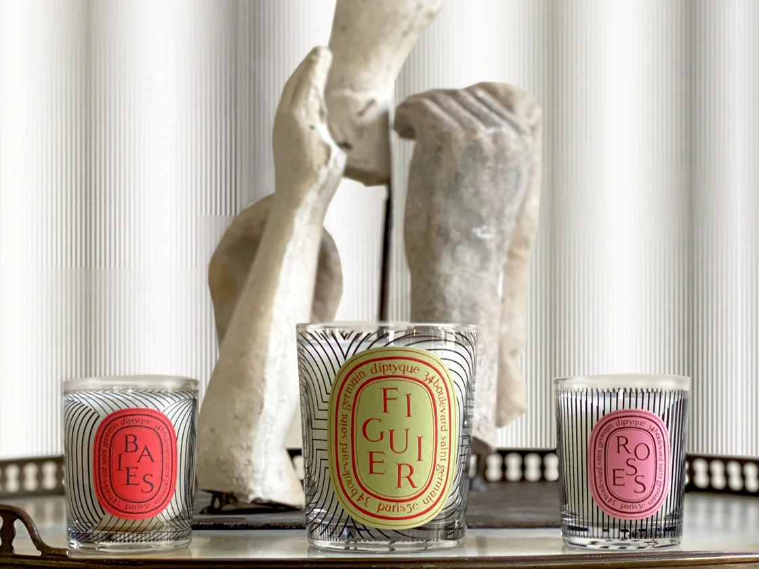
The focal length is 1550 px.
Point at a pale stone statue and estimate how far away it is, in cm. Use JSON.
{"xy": [272, 309], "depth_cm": 81.3}
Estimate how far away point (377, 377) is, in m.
0.62
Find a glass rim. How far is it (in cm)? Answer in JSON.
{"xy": [383, 324], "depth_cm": 62.8}
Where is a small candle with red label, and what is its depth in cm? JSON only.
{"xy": [129, 462], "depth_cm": 64.0}
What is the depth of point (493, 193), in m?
0.89
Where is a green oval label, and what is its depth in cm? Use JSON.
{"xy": [392, 436], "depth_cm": 61.8}
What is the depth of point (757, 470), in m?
0.98
